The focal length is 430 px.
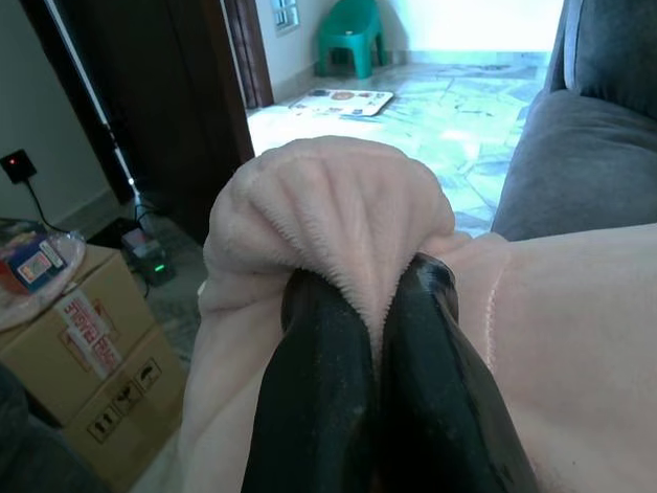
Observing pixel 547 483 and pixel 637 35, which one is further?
pixel 637 35

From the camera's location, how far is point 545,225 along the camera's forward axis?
1.324ft

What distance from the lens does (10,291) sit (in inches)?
25.26

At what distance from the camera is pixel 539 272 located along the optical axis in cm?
11.2

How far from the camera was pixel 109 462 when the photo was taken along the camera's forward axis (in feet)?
2.54

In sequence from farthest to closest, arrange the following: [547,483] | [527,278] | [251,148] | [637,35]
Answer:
[251,148] > [637,35] > [527,278] > [547,483]

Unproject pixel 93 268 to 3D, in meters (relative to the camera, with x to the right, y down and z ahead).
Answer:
(-0.389, 0.036, 0.699)

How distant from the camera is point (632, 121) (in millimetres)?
593

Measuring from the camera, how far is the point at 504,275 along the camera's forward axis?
11.1 centimetres

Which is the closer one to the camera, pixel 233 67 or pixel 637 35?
pixel 637 35

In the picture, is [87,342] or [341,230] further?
[87,342]

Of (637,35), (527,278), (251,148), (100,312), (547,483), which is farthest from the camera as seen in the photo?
(251,148)

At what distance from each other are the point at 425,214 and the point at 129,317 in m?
0.79

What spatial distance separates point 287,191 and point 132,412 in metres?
0.87

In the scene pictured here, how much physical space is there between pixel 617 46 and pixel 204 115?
2.471 ft

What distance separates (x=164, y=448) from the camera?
89.3cm

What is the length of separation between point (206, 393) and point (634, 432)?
0.308 feet

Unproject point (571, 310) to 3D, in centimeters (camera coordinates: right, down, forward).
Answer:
(5.8, 1.5, 10.1)

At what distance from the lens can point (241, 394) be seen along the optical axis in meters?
0.10

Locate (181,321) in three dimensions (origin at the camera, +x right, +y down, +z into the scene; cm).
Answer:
(-40.4, 20.6, 116.2)

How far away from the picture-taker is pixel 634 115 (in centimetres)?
60.9

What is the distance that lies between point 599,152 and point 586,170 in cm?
5.8
